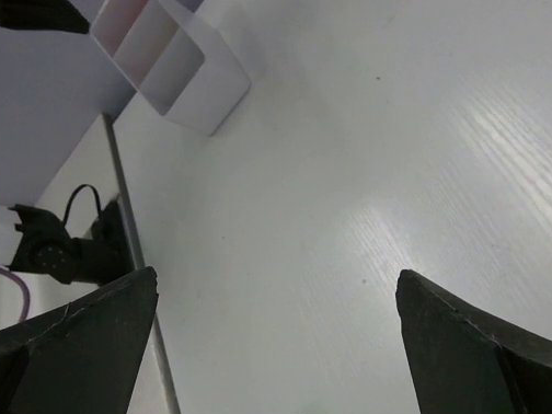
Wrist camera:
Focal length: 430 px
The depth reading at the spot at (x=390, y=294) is 0.350 m.
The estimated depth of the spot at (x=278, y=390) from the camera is 0.403 m.
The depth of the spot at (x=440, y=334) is 0.103 m.
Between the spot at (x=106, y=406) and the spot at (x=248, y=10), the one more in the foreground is the spot at (x=106, y=406).
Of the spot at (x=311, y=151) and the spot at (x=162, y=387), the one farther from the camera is the spot at (x=162, y=387).
